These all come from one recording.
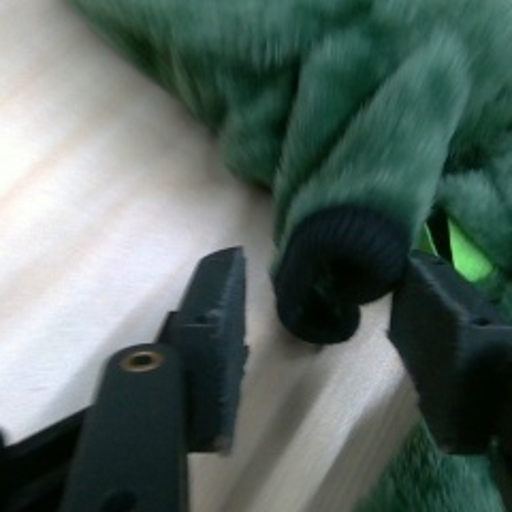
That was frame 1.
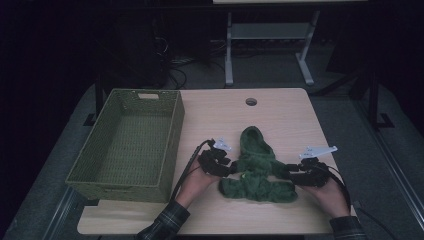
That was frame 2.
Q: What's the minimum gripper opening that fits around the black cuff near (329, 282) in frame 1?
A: 0.023 m
